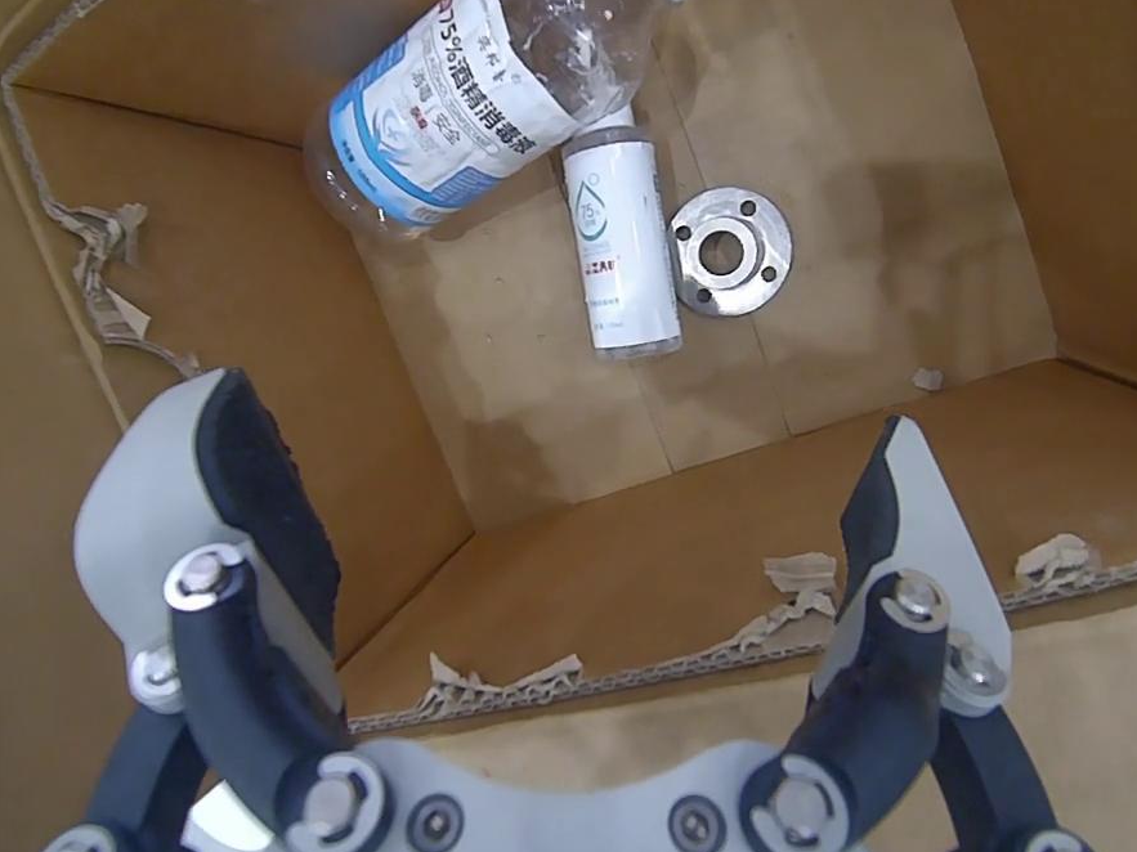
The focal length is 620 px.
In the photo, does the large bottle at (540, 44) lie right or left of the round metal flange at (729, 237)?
Left.
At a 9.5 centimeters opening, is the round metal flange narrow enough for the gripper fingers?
Yes.
